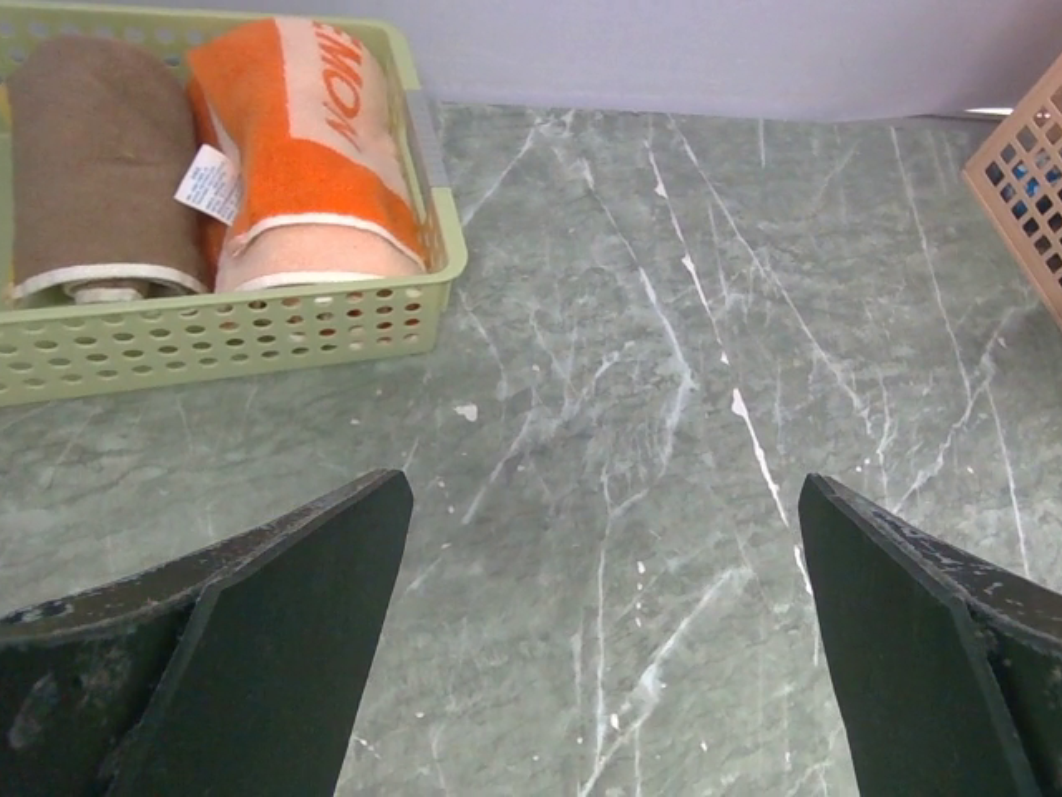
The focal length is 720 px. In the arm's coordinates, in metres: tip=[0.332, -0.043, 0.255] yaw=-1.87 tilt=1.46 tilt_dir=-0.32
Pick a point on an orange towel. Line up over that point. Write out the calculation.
Orange towel: at (287, 90)
Where the gripper would land: (492, 699)
Gap right in the picture ≈ -0.152 m
Gap up in the picture ≈ 0.279 m
Picture right, in the arm's axes = (cos(yaw), sin(yaw)) = (cos(-1.87), sin(-1.87)) = (-0.295, -0.956)
Picture up, in the arm's axes = (-sin(yaw), cos(yaw)) = (0.956, -0.295)
Move = gap right · picture right + gap up · picture up = -0.152 · (-0.295, -0.956) + 0.279 · (0.956, -0.295) = (0.312, 0.063) m
Goal = tip + move = (0.332, -0.043) + (0.312, 0.063) = (0.644, 0.020) m
Length of the move = √(0.312² + 0.063²) = 0.318 m
Lined up already (within 0.02 m)? 0.318 ≥ 0.02, so no
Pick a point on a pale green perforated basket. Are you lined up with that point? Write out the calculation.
Pale green perforated basket: at (48, 352)
Where the gripper would land: (492, 699)
Gap right in the picture ≈ -0.223 m
Gap up in the picture ≈ 0.126 m
Picture right, in the arm's axes = (cos(yaw), sin(yaw)) = (cos(-1.87), sin(-1.87)) = (-0.295, -0.956)
Picture up, in the arm's axes = (-sin(yaw), cos(yaw)) = (0.956, -0.295)
Move = gap right · picture right + gap up · picture up = -0.223 · (-0.295, -0.956) + 0.126 · (0.956, -0.295) = (0.186, 0.176) m
Goal = tip + move = (0.332, -0.043) + (0.186, 0.176) = (0.518, 0.133) m
Length of the move = √(0.186² + 0.176²) = 0.256 m
Lined up (within 0.02 m)? 0.256 ≥ 0.02, so no
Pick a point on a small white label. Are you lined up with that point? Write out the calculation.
Small white label: at (209, 190)
Where the gripper would land: (492, 699)
Gap right in the picture ≈ -0.181 m
Gap up in the picture ≈ 0.227 m
Picture right, in the arm's axes = (cos(yaw), sin(yaw)) = (cos(-1.87), sin(-1.87)) = (-0.295, -0.956)
Picture up, in the arm's axes = (-sin(yaw), cos(yaw)) = (0.956, -0.295)
Move = gap right · picture right + gap up · picture up = -0.181 · (-0.295, -0.956) + 0.227 · (0.956, -0.295) = (0.270, 0.106) m
Goal = tip + move = (0.332, -0.043) + (0.270, 0.106) = (0.602, 0.063) m
Length of the move = √(0.270² + 0.106²) = 0.290 m
Lined up (within 0.02 m)? 0.290 ≥ 0.02, so no
